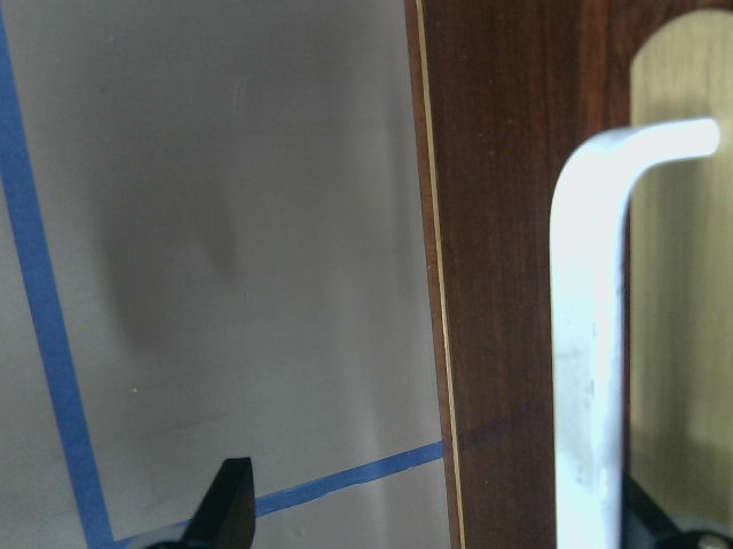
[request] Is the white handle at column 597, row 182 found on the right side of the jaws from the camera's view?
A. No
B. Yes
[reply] B.
